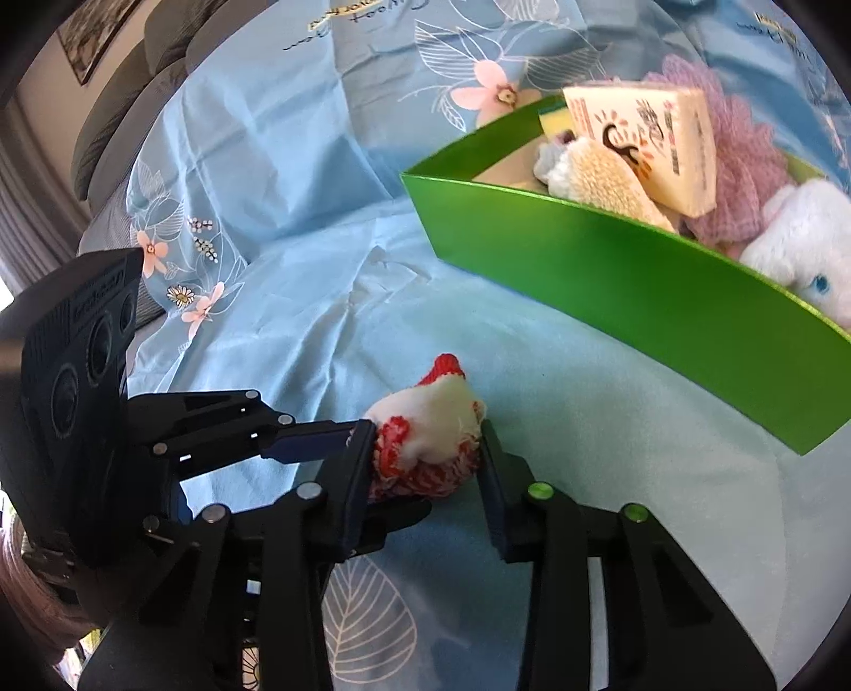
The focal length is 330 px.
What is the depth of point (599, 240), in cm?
11.1
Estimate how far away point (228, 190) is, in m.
0.350
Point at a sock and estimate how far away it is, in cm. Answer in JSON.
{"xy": [425, 446], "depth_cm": 9.4}
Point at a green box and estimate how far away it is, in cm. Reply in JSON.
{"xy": [638, 297], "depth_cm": 11.5}
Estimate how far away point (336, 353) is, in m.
0.220
